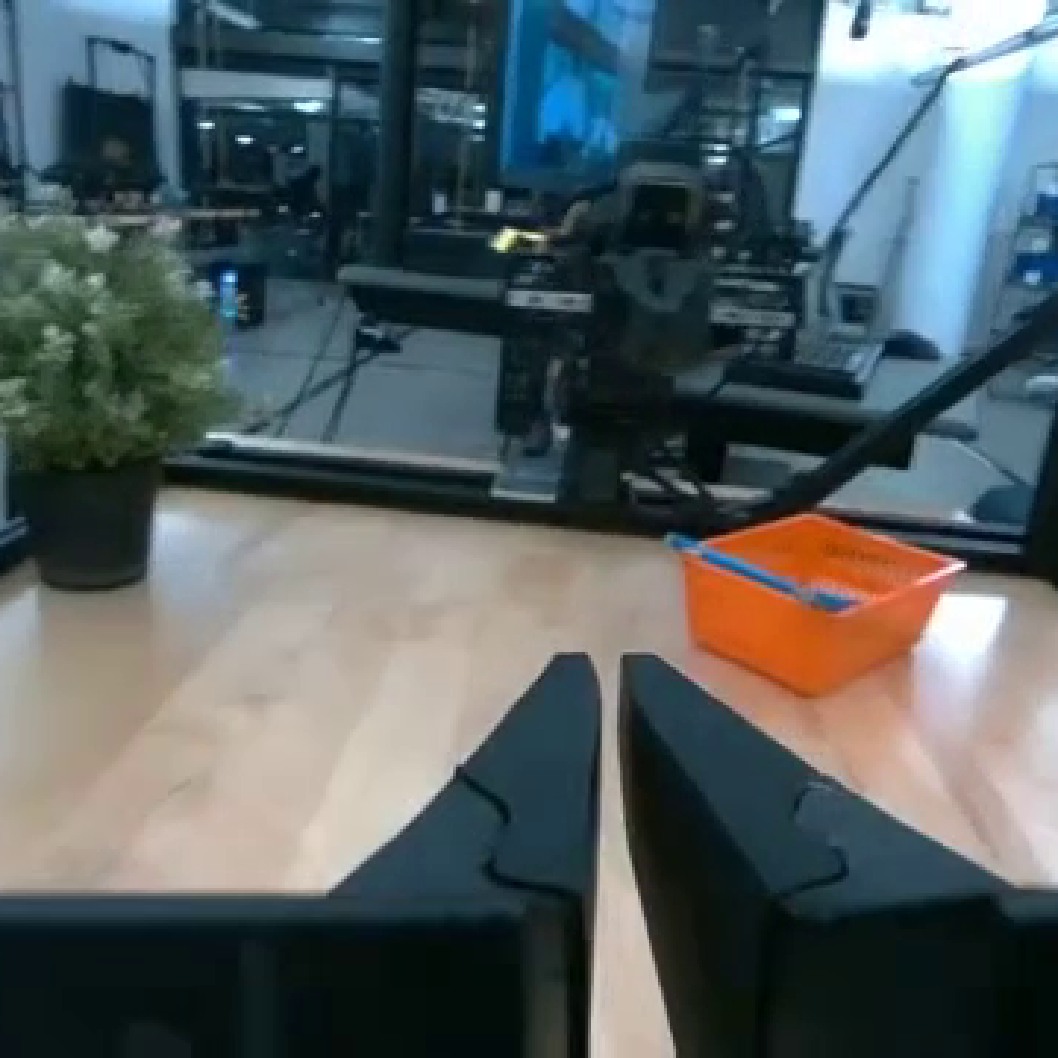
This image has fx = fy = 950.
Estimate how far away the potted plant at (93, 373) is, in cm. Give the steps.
Real size ≈ 13.8 cm
Endpoints: (1, 443), (207, 288)
Apparent size = sqrt((207 - 1)^2 + (443 - 288)^2) = 258 px
Distance = focal length * real size / apparent size = 950 * 13.8 / 258 = 50.8 cm
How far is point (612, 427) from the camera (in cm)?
76.8
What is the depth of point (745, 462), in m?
1.089
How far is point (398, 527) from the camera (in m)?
0.735
